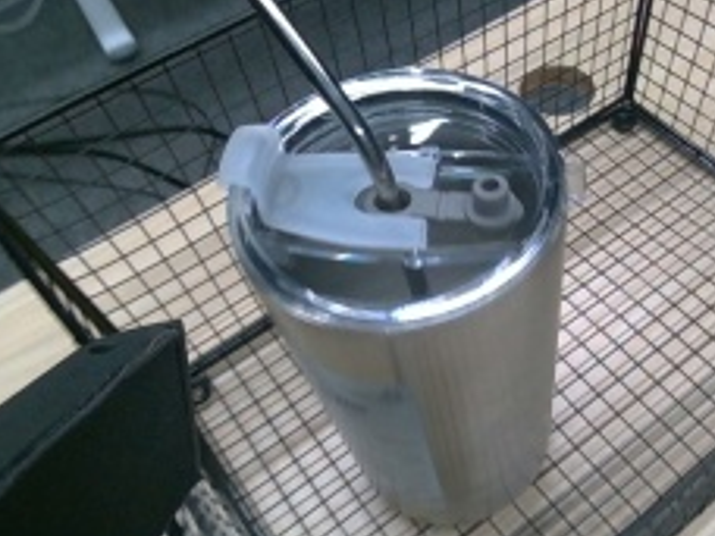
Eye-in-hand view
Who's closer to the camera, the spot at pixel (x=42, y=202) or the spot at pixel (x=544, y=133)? Should be the spot at pixel (x=544, y=133).
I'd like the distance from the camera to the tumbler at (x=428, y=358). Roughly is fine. Approximately 163 millimetres.
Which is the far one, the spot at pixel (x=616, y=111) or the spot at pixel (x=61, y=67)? That's the spot at pixel (x=61, y=67).
